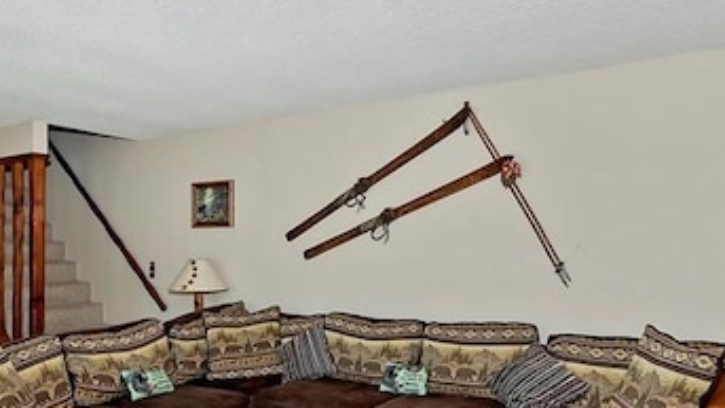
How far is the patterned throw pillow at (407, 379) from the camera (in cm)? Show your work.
Edges: (380, 381), (428, 381)
Actual span ≈ 28.7 cm
Span in the image = 428 − 380 = 48 px
Focal length ≈ 610 px
Distance = focal length × actual span / span in the image = 610 × 28.7 / 48 = 364.7 cm
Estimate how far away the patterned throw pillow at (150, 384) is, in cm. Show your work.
Edges: (124, 387), (170, 376)
Actual span ≈ 27.3 cm
Span in the image = √((170 − 124)² + (387 − 376)²) = 47 px
Distance = focal length × actual span / span in the image = 610 × 27.3 / 47 = 354.3 cm
